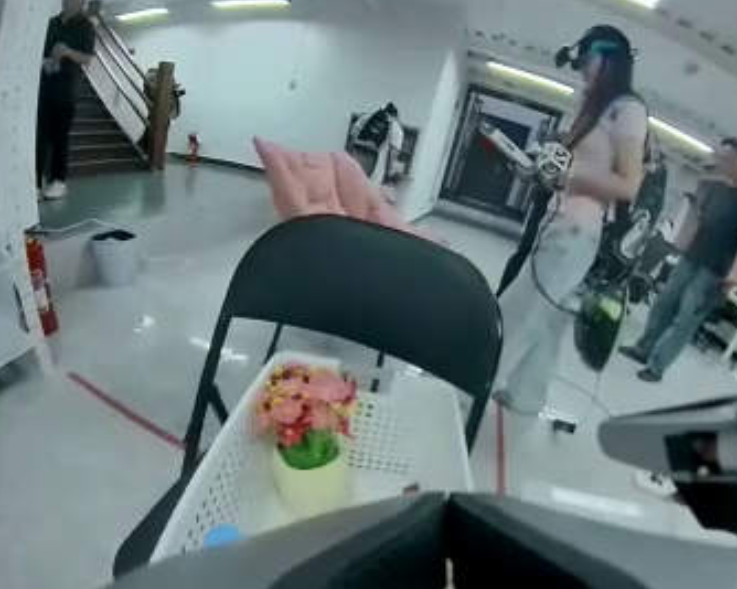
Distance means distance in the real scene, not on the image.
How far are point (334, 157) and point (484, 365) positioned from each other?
134.6 cm

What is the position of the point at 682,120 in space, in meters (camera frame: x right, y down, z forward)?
(4.225, -2.654, 3.136)

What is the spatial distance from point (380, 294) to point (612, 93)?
3.498ft

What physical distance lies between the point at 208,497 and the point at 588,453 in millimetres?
1460

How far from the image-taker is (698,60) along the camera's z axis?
1929mm

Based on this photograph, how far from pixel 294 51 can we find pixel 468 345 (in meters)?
4.91

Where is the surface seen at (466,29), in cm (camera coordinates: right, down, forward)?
(113.5, -361.9, 376.6)

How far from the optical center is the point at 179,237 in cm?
255.4

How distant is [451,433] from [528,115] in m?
6.53

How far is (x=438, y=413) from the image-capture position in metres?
0.44

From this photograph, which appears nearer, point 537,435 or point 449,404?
point 449,404

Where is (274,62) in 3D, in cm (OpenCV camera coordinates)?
(-134.3, -305.8, 406.2)

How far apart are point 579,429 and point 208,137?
18.207ft

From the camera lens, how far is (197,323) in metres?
1.60

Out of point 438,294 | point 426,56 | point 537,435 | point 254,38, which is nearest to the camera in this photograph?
point 438,294

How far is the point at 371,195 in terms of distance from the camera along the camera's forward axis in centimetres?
156.2

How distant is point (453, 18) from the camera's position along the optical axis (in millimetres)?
3302

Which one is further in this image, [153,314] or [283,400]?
[153,314]

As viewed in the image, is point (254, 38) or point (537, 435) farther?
point (254, 38)

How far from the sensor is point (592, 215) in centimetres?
90.8

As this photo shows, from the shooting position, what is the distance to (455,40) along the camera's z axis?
3.50 m

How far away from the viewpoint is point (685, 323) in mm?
1588

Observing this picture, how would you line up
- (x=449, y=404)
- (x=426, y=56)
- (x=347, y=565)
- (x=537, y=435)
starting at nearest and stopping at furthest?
(x=347, y=565) → (x=449, y=404) → (x=537, y=435) → (x=426, y=56)
